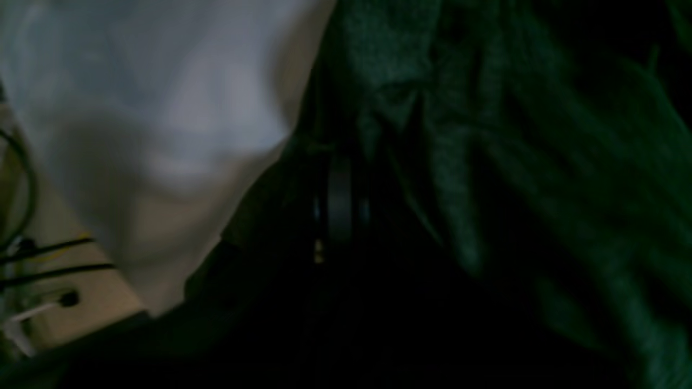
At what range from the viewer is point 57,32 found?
0.151m

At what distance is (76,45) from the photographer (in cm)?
14.8

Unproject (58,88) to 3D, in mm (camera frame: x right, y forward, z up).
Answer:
(-152, 153, 56)

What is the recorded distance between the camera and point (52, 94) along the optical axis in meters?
0.155

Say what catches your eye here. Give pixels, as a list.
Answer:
- table [162, 108]
- t-shirt [486, 135]

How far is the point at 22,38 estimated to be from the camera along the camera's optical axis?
157 millimetres

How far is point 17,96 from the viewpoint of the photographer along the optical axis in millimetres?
162

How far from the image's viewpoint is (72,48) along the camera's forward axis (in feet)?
0.487

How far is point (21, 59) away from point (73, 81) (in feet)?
0.139

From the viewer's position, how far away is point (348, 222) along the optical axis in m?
0.089

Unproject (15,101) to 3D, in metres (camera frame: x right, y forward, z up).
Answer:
(-0.186, 0.162, 0.053)

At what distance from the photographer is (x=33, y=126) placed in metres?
0.160
